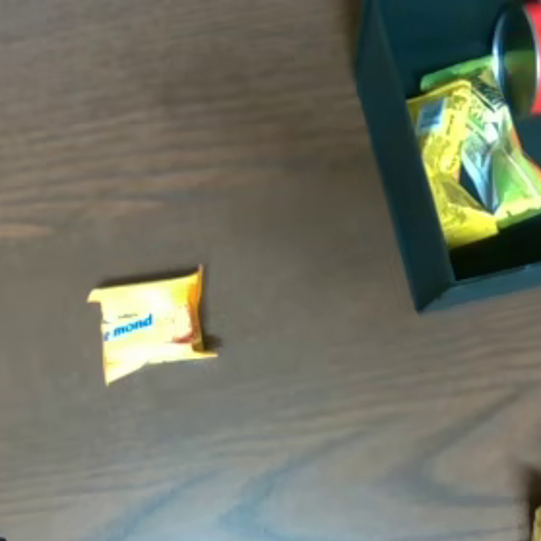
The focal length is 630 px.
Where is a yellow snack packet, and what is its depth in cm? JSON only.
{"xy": [150, 311], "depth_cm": 39.0}
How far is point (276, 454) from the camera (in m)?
0.407
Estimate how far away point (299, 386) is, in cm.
41.2
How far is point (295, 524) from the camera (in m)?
0.403
